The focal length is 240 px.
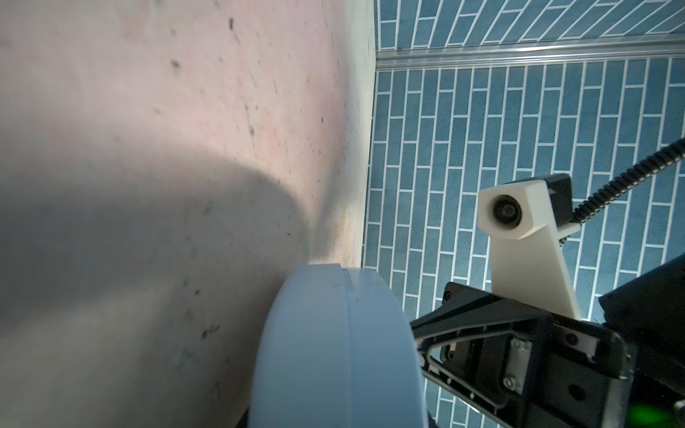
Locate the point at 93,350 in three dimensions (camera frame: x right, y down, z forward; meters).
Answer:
(-0.041, 0.019, 0.040)

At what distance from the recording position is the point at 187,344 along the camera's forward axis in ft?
0.200

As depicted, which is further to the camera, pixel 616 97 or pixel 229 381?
pixel 616 97

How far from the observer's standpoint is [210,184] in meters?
0.064

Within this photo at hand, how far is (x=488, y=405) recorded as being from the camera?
5.33 inches

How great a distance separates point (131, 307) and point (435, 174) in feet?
2.327

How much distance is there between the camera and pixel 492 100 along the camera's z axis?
617 millimetres

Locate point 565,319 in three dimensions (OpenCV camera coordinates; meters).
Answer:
(0.125, 0.045, 0.129)

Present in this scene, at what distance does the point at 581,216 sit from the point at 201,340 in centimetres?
19.0

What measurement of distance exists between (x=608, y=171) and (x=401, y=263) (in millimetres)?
528

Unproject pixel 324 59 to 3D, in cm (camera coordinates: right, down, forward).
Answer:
(-0.7, -10.6, 15.9)

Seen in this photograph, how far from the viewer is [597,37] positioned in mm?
539

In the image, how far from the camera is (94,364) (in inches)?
1.61

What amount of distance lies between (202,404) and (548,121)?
0.829m

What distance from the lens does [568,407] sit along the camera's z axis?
11.7 cm

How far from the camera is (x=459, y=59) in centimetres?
61.4

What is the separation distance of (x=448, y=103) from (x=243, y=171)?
720mm

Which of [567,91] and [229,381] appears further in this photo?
[567,91]

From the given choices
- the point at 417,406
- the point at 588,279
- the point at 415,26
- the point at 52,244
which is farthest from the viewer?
the point at 588,279

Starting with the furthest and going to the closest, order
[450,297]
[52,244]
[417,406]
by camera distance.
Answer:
[450,297], [417,406], [52,244]

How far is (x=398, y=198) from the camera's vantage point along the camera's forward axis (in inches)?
27.09

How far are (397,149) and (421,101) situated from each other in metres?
0.133

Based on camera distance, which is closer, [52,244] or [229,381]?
[52,244]
